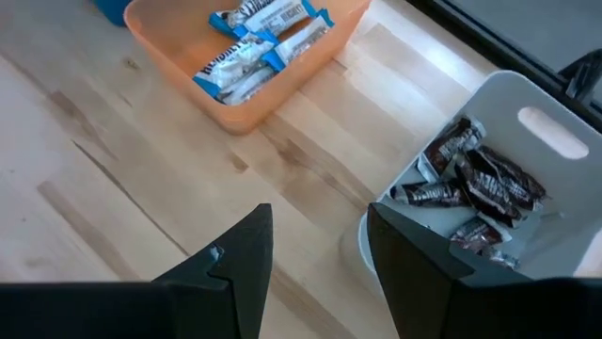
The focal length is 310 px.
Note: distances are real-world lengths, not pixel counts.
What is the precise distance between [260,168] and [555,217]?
26.1 centimetres

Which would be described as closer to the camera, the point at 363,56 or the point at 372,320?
the point at 372,320

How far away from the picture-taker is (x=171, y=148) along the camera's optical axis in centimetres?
26.7

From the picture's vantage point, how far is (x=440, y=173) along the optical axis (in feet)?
0.89

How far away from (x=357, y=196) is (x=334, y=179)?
1.00 inches

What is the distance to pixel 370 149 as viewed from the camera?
0.943 feet

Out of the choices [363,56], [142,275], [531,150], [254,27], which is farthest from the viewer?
[363,56]

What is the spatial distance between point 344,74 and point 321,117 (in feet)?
0.18

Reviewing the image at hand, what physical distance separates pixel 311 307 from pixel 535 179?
0.23 metres

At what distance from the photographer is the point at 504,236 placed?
264 mm

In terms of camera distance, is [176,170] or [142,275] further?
[176,170]

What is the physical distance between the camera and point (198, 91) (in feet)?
0.74

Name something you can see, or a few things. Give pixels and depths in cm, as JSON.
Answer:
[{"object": "grey tray", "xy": [564, 234], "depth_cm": 24.3}]

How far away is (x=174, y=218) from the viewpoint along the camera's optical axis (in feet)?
0.81

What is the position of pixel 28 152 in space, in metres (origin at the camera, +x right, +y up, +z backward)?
(-0.226, 0.013, -0.253)

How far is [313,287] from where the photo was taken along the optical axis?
0.794 ft

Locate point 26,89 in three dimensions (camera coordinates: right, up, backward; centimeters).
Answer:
(-24.4, 6.9, -27.1)

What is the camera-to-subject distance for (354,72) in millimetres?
314
